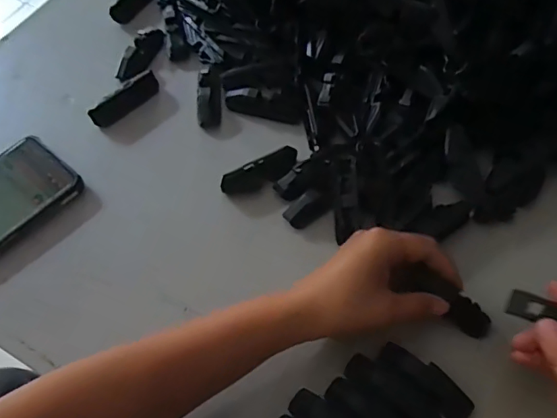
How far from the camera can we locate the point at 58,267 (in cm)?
45.8

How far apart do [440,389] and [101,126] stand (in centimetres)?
38.7

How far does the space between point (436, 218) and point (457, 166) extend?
5.4 cm

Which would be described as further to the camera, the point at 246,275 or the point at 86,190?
the point at 86,190

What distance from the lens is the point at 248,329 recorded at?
1.059 ft

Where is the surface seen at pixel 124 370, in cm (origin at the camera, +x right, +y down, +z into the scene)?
(-8.6, 9.1, 29.2)

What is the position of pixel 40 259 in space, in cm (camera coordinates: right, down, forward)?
(-20.1, 4.4, 45.5)

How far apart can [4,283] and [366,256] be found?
0.995 feet

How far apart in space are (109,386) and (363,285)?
16.7cm

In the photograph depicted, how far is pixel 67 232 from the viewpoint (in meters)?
0.462

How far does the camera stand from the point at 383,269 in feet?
1.131

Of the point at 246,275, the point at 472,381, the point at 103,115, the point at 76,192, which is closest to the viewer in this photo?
the point at 472,381

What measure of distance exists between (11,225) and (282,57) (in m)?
0.281

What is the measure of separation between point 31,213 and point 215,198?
15.3 cm

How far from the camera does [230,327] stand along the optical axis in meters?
0.318

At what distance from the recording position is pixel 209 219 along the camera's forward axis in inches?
17.70

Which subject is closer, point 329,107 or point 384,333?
point 384,333

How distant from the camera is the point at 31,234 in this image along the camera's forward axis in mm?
455

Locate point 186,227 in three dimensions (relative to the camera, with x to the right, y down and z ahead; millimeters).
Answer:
(-76, 17, 444)

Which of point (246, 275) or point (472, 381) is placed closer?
point (472, 381)

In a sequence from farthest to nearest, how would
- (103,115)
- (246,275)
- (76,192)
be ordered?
(103,115)
(76,192)
(246,275)

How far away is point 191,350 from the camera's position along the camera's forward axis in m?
0.310

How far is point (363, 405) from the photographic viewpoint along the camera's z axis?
337 millimetres
